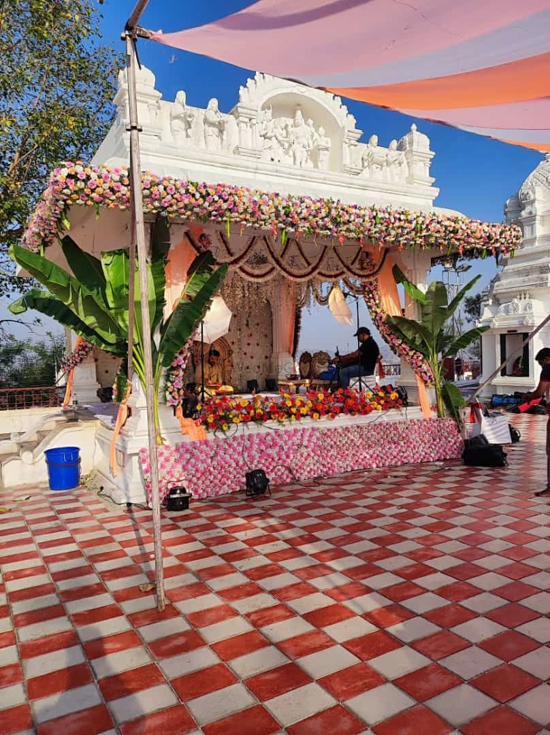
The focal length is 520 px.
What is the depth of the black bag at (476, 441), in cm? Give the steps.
Edges: (464, 445), (487, 440)
True size ≈ 36.0 cm
Size in pixels = sqrt((487 - 464)^2 + (445 - 440)^2) = 24 px
Distance = focal length * true size / size in pixels = 520 * 36.0 / 24 = 780.0 cm
